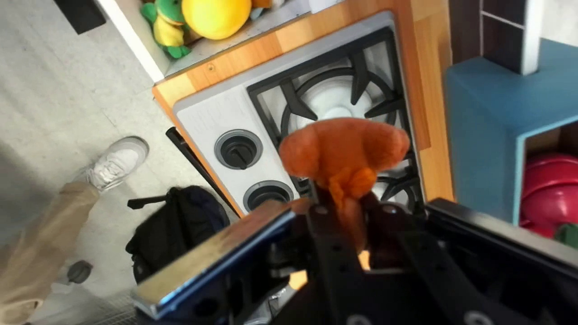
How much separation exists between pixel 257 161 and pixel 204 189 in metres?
0.810

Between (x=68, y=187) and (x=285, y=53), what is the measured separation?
37.12 inches

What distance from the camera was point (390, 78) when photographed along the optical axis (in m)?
0.307

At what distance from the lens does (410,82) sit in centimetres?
31.2

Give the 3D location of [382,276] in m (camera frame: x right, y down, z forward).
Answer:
(0.026, 0.032, 0.093)

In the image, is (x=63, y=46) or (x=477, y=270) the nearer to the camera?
(x=477, y=270)

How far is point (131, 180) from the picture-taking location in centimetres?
106.0

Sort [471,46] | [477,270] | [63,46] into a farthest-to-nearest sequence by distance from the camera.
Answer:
[63,46]
[471,46]
[477,270]

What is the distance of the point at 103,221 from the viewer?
1.141 m

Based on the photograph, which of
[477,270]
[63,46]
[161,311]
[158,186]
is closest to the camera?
[161,311]

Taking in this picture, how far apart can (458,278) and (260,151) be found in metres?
0.277

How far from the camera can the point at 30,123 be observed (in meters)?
0.915

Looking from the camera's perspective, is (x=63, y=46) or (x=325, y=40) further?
(x=63, y=46)

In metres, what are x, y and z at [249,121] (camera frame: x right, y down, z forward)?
(-0.038, -0.040, 0.324)

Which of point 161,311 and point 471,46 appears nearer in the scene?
point 161,311

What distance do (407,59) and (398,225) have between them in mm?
230

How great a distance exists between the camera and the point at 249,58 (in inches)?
11.77

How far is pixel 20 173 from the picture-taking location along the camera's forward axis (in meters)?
0.999

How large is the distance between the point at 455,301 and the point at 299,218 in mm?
65

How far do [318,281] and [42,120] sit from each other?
3.552 ft

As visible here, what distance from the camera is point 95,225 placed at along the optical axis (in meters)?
1.147

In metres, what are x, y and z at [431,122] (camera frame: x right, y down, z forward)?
(0.150, -0.042, 0.348)

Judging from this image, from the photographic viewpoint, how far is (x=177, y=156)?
1037 mm
